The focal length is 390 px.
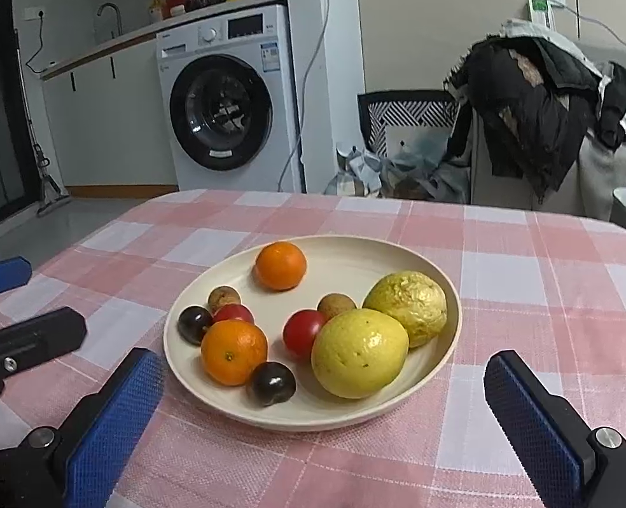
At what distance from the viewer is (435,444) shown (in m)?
0.178

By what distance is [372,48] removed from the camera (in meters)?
2.138

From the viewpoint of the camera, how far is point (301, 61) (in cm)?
152.8

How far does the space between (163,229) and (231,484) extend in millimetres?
357

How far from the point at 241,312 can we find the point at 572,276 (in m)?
0.275

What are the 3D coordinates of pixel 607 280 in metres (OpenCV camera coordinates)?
(0.259, 0.025, 0.270)

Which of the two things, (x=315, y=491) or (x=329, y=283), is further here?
(x=329, y=283)

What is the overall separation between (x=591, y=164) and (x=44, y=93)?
3.221 metres

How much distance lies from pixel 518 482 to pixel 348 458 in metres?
0.088

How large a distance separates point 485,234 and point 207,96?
1676mm

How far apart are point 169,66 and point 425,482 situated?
1.934 m

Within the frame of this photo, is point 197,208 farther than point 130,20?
No

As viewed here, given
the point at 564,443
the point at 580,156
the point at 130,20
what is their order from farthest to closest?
the point at 130,20 > the point at 580,156 > the point at 564,443

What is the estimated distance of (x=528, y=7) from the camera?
1645 mm

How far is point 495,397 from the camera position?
0.313 ft

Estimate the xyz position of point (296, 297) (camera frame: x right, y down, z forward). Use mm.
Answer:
(-13, 33, 300)

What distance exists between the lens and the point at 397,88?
2.212 metres

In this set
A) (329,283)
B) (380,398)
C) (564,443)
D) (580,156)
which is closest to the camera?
(564,443)

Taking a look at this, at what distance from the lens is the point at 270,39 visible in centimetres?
143.7

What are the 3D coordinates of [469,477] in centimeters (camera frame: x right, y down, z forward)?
(7.5, 11.0, 15.6)

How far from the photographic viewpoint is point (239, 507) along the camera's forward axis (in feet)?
0.514

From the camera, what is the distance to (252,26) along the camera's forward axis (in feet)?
4.679

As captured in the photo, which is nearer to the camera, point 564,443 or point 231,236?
point 564,443
